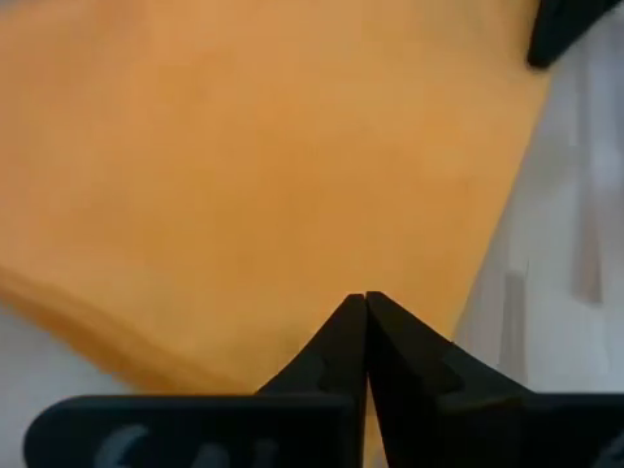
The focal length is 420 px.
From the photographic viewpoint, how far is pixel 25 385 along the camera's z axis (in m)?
0.116

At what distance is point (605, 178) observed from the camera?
0.710 ft

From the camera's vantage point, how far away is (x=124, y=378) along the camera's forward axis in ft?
0.392

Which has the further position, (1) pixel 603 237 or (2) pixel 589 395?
(1) pixel 603 237

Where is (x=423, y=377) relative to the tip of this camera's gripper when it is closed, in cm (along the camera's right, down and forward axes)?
(0.3, 0.1, -4.7)

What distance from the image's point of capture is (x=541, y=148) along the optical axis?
0.216m

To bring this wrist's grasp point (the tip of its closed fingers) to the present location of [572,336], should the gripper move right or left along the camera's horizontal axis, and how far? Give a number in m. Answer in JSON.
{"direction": "right", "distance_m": 0.091}

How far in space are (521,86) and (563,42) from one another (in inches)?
1.27

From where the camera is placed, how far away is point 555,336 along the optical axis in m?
0.163

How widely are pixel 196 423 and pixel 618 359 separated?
0.618 feet

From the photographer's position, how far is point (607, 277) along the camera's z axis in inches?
7.22

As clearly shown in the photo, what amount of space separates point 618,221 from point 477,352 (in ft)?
0.381

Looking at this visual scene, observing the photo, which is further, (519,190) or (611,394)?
(519,190)

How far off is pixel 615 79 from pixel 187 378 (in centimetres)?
31.1

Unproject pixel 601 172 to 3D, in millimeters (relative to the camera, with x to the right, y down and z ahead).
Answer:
(154, -33, 219)

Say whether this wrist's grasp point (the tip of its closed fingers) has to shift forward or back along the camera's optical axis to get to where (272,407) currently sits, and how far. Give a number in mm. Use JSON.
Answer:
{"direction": "back", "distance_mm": 75}

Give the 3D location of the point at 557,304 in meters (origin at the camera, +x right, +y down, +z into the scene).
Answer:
(0.101, 0.029, 0.170)

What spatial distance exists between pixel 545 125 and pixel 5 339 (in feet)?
0.837

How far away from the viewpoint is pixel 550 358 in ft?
0.516

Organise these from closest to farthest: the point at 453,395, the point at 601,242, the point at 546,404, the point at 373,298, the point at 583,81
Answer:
the point at 546,404, the point at 453,395, the point at 373,298, the point at 601,242, the point at 583,81

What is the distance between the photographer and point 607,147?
0.755 feet

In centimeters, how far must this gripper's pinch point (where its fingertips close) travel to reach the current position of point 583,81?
24.5

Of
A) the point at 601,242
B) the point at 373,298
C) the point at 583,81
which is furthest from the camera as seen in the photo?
the point at 583,81

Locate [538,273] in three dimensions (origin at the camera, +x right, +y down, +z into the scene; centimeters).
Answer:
(9.7, 1.7, 17.6)

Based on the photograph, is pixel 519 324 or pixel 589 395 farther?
pixel 519 324

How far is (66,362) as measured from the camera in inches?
4.73
